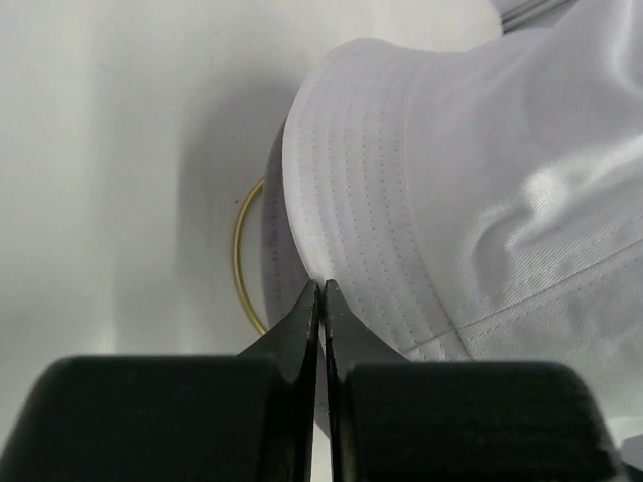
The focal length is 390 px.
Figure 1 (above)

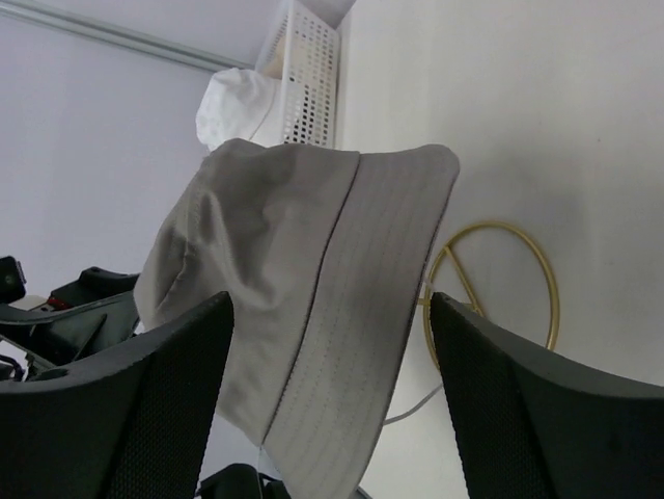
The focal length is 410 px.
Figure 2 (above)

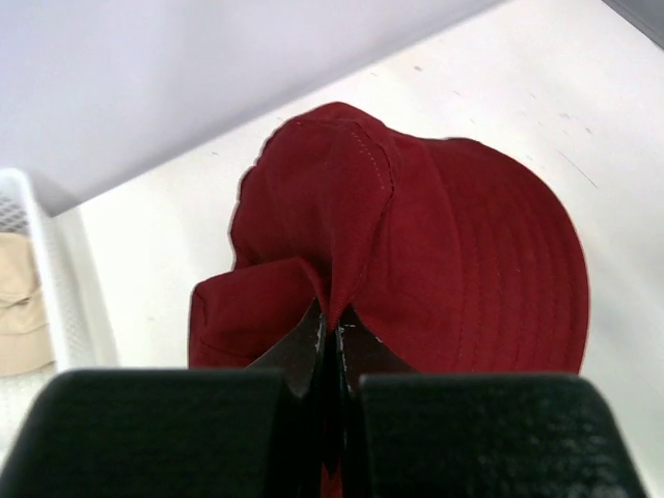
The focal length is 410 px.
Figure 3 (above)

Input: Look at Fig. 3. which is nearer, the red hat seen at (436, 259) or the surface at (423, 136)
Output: the red hat seen at (436, 259)
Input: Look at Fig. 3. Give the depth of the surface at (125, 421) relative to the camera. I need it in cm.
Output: ~3.2cm
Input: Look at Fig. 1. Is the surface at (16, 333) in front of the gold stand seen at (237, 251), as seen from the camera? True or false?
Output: true
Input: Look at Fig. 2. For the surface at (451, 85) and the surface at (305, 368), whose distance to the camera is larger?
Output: the surface at (451, 85)
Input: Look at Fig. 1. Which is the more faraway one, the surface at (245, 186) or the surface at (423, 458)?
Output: the surface at (245, 186)
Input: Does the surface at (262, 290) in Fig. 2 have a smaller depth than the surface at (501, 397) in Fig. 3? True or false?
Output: false
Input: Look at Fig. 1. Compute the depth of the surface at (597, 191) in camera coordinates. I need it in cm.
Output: ~11.9cm
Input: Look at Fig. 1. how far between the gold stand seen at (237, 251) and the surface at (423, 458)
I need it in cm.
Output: ~22.3cm
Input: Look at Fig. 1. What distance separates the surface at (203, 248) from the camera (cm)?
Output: ~22.9cm
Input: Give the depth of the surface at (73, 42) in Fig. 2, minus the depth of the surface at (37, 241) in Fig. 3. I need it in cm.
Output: 32.4cm
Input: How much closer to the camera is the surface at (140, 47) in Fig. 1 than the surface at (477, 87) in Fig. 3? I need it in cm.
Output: 35.9cm
